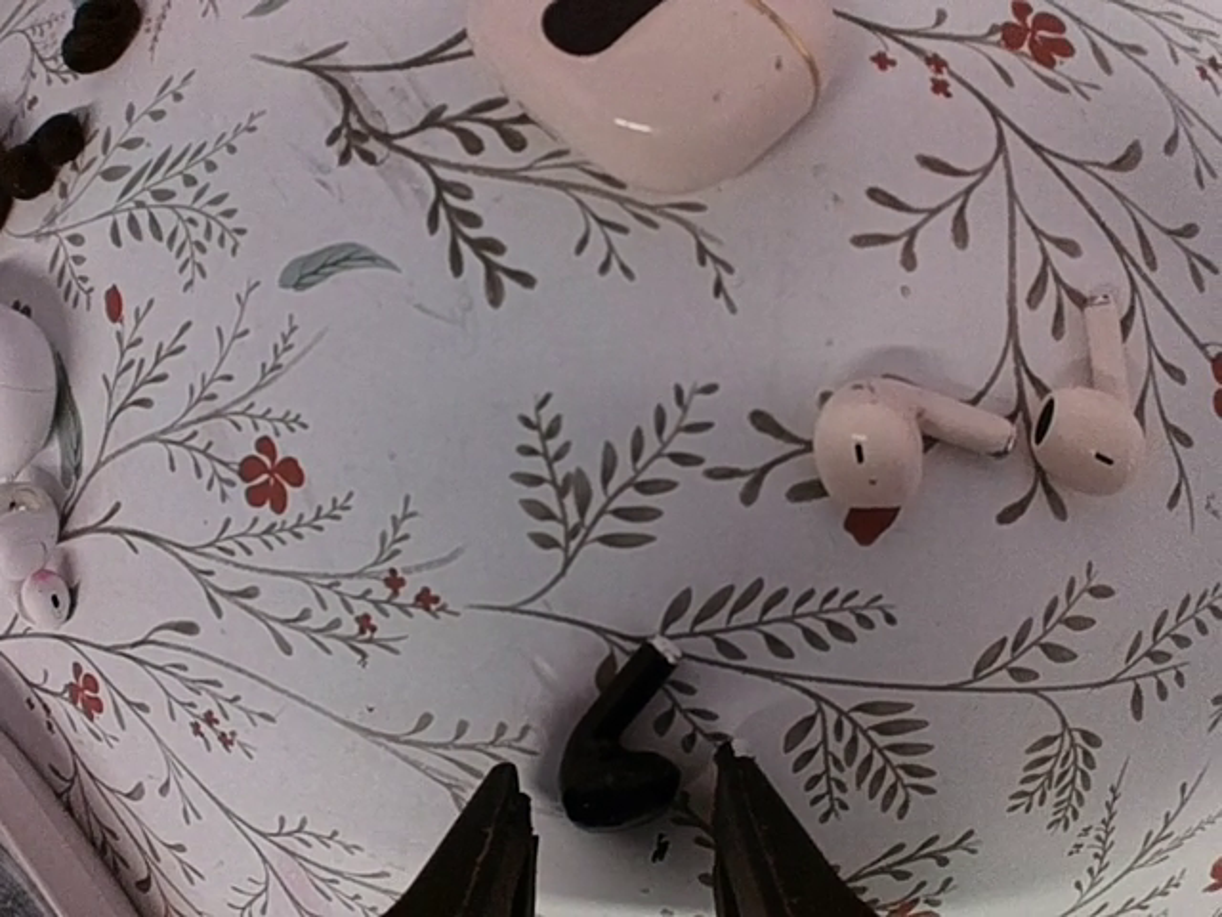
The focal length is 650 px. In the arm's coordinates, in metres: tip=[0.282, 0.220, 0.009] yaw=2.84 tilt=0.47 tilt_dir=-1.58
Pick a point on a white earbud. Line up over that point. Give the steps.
White earbud: pixel (871, 425)
Where the gripper would land: (621, 788)
Error right in the image: about 0.035 m
Error up in the image: about 0.055 m
Image right, in the arm's axes = (cos(yaw), sin(yaw)) = (cos(2.84), sin(2.84)) = (-0.955, 0.297)
Image up, in the arm's axes = (-sin(yaw), cos(yaw)) = (-0.297, -0.955)
Move = error right * image right + error up * image up = 0.035 * (-0.955, 0.297) + 0.055 * (-0.297, -0.955) = (-0.050, -0.042) m
New position = tip + move = (0.282, 0.220) + (-0.050, -0.042) = (0.232, 0.178) m
Length of the move = sqrt((-0.050)^2 + (-0.042)^2) = 0.065 m
Lined up before the move (within 0.02 m)? 0.065 >= 0.02, so no
